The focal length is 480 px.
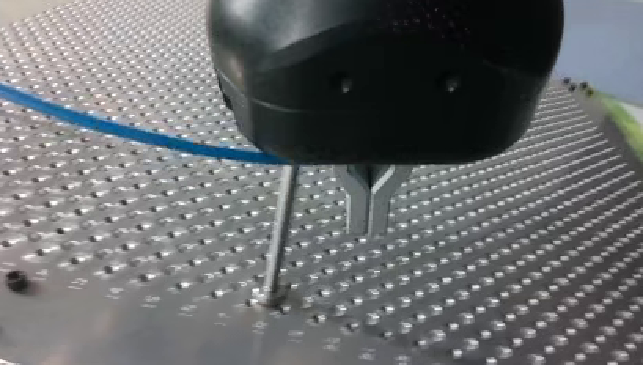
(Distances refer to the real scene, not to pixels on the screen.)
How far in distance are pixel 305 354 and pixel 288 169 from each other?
0.326 ft

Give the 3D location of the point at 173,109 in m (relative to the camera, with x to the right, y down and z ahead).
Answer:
(-0.136, -0.067, 0.446)

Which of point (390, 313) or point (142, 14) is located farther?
point (142, 14)

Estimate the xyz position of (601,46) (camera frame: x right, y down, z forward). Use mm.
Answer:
(488, -237, 834)

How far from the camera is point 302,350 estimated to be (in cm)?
25.3

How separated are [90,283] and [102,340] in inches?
1.57

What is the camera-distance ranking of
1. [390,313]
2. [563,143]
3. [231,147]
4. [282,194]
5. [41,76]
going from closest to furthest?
1. [282,194]
2. [390,313]
3. [231,147]
4. [41,76]
5. [563,143]

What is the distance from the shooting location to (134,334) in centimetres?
24.1

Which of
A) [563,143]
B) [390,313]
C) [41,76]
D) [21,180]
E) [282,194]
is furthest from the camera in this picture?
[563,143]

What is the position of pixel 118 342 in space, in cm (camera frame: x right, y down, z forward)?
(-9.9, 7.8, 23.6)

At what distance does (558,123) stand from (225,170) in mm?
474

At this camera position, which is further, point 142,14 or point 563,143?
point 142,14

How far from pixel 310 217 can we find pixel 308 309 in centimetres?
8.8

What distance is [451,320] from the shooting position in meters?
0.293

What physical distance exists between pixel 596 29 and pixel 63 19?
826 mm

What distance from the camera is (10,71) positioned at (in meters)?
0.441

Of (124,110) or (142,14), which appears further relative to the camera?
(142,14)

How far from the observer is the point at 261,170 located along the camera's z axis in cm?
39.1

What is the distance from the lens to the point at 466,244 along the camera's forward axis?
1.187ft

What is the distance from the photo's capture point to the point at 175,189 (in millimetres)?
346

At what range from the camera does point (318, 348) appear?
10.05 inches

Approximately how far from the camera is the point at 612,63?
829 millimetres

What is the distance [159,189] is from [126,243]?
5.9cm
